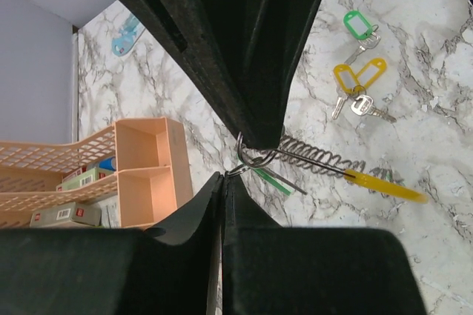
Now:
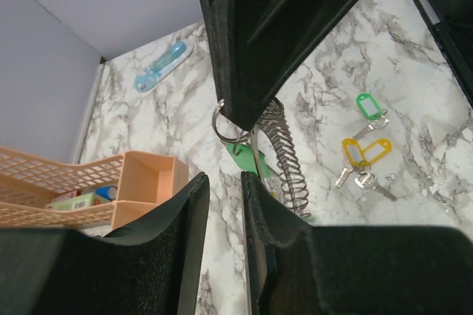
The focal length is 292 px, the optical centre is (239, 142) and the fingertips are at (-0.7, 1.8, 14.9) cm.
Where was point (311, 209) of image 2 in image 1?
[310, 144]
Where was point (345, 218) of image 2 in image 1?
[345, 148]
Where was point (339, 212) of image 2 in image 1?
[338, 143]
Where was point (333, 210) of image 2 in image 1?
[333, 142]
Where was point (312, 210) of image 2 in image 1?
[311, 145]
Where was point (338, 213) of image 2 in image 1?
[337, 145]
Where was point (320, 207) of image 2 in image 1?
[319, 142]
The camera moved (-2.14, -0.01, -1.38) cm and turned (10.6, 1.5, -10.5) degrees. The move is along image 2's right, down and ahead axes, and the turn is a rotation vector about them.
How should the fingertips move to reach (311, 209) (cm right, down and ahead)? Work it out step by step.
Match in image 1: (310, 144)
Lens distortion: small
Corrected for the turn = (310, 144) rotated by (-10.6, -1.5, 10.5) degrees = (297, 211)
Parallax in x = 297 - 311 = -14 px
Pixels from centre = 297 - 239 = 58 px
Depth = (focal length * move right - pixels from centre * move ahead) / parallax = (292 * (-2.14) - 58 * (-1.38)) / (-14) = (-624.88 - (-80.04)) / (-14) = -544.84 / (-14) = 38.9 cm
Right of the camera = (x - centre x) * depth / focal length = (311 - 239) * 38.9 / 292 = 9.6 cm
Down from the camera = (y - centre y) * depth / focal length = (209 - 142) * 38.9 / 292 = 8.9 cm
From the fingertips = (right, down, depth) - fingertips = (9.6, 8.9, 38.9) - (-0.7, 1.8, 14.9) = (10.3, 7.1, 24.0) cm
Between the fingers? no
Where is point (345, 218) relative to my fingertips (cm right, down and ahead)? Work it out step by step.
Match in image 1: (345, 148)
Lens distortion: small
Corrected for the turn = (345, 148) rotated by (-10.6, -1.5, 10.5) degrees = (331, 221)
Parallax in x = 331 - 345 = -14 px
Pixels from centre = 331 - 239 = 92 px
Depth = (focal length * move right - pixels from centre * move ahead) / parallax = (292 * (-2.14) - 92 * (-1.38)) / (-14) = (-624.88 - (-126.96)) / (-14) = -497.92 / (-14) = 35.6 cm
Right of the camera = (x - centre x) * depth / focal length = (345 - 239) * 35.6 / 292 = 12.9 cm
Down from the camera = (y - centre y) * depth / focal length = (218 - 142) * 35.6 / 292 = 9.3 cm
From the fingertips = (right, down, depth) - fingertips = (12.9, 9.3, 35.6) - (-0.7, 1.8, 14.9) = (13.6, 7.5, 20.7) cm
Between the fingers? no
